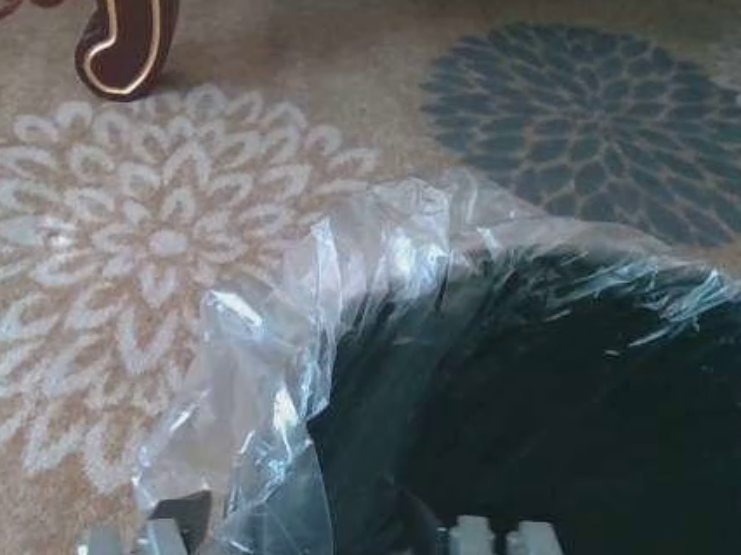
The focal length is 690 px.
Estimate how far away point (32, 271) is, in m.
0.541
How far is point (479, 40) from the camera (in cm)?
78.3
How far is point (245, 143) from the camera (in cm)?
65.0
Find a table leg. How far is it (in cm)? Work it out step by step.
Position in the image: (127, 9)
Edge pixels: (94, 13), (176, 18)
Span in the image = sqrt((176 - 94)**2 + (18 - 13)**2) = 82 px
True span ~ 7.4 cm
Distance = focal length * true span / span in the image = 690 * 7.4 / 82 = 62.3 cm
